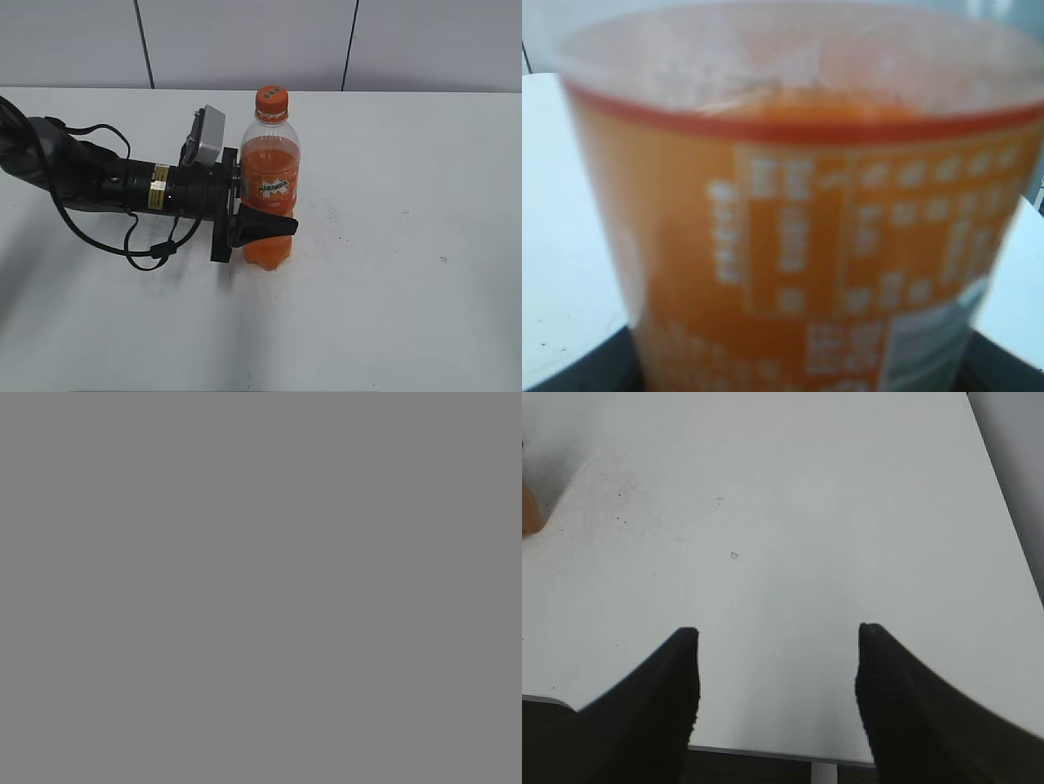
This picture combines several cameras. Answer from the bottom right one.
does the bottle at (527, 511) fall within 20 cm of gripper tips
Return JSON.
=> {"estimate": false}
